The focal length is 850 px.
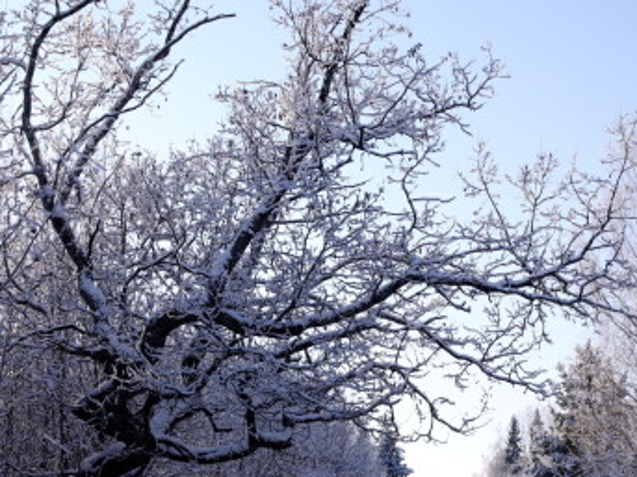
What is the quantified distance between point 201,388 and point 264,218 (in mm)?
1754

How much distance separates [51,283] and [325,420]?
335 centimetres

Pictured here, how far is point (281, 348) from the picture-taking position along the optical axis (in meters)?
8.37

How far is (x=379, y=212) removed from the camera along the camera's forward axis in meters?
8.45

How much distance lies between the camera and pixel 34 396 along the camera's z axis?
343 inches

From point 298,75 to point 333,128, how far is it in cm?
183

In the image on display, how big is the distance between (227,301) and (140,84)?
11.8 feet

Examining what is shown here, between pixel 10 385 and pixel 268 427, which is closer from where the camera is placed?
pixel 10 385

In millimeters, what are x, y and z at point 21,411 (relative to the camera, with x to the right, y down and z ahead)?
(-2988, 1760, 9068)

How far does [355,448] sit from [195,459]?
1152 inches

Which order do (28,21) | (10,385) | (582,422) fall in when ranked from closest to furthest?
(10,385)
(28,21)
(582,422)

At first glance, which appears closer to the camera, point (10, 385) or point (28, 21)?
point (10, 385)

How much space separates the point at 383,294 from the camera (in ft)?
28.1

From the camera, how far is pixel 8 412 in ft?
27.8

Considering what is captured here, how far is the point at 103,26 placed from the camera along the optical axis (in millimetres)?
10625

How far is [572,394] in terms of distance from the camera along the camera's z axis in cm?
2450

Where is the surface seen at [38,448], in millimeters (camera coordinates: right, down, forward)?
(-2799, 2122, 8977)

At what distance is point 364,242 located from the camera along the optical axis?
27.8 ft

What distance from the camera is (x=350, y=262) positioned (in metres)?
8.45

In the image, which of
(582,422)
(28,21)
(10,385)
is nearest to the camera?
(10,385)

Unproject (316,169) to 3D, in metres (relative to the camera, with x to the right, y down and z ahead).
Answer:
(-0.01, -0.67, 8.41)

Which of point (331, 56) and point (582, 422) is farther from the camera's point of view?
point (582, 422)

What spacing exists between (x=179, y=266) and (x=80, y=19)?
156 inches
